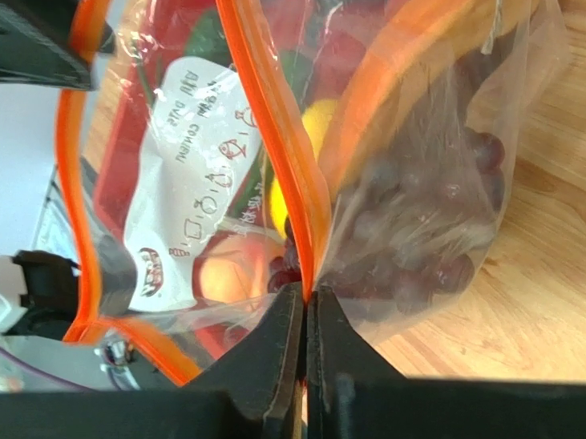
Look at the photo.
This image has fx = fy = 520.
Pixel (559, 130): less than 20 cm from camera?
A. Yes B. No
B
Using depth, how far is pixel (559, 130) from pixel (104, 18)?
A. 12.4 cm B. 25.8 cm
B
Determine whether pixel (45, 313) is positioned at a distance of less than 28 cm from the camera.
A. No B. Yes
A
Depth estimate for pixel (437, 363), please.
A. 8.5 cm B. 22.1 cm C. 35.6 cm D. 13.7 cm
C
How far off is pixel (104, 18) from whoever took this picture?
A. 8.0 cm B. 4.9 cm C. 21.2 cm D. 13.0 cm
C
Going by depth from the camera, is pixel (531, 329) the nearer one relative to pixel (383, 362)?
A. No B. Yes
A
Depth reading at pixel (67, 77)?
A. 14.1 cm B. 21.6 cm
B
